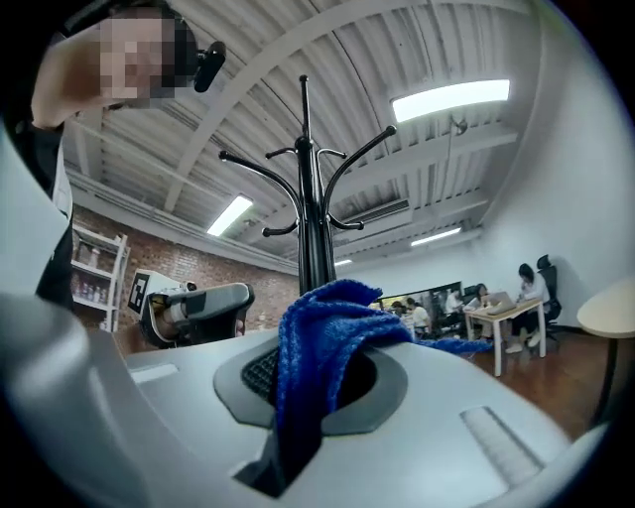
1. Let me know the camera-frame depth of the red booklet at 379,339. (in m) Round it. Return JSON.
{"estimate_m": null}
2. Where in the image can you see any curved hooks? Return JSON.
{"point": [349, 162]}
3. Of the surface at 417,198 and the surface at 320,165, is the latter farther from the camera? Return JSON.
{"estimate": false}
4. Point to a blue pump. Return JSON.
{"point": null}
